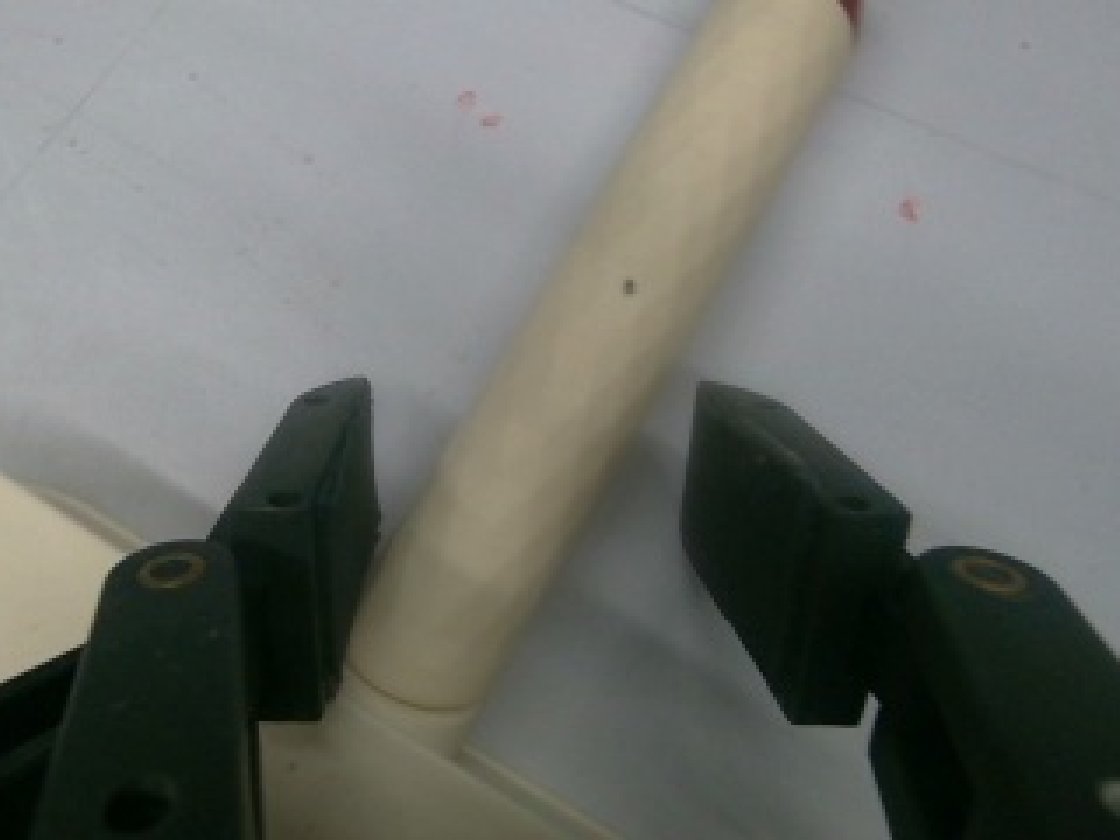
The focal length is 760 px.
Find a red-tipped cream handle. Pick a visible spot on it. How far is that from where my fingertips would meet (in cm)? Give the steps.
Where the fingertips would meet: at (531, 464), depth ≈ 11.2 cm
Red-tipped cream handle: at (481, 544), depth ≈ 10.1 cm
Forward = object depth − fingertip depth = 10.1 − 11.2 = -1.1 cm
Right of the fingertips ≈ -0.8 cm
Down from the fingertips ≈ 1.0 cm
Total distance = √(forward² + right² + down²) = √((-1.1)² + (-0.8)² + 1.0²) = 1.7 cm
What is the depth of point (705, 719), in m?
0.105
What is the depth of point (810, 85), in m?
0.124
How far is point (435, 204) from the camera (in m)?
0.129
